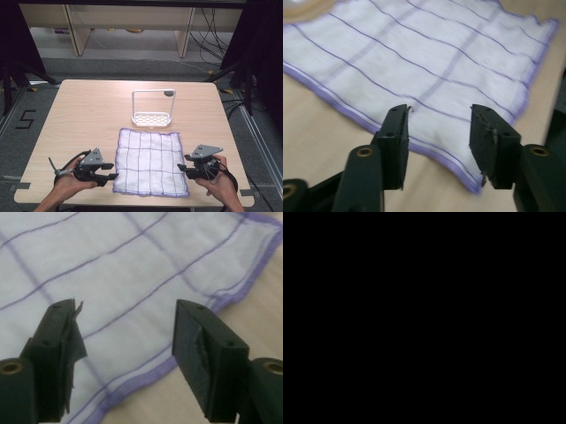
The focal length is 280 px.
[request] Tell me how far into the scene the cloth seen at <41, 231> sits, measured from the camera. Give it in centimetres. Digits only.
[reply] 19.3
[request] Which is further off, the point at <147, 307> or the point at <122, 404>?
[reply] point at <147, 307>
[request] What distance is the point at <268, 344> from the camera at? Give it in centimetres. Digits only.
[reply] 18.9
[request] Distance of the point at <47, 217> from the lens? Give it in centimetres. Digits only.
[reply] 19.9
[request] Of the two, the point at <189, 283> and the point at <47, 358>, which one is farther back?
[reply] point at <189, 283>
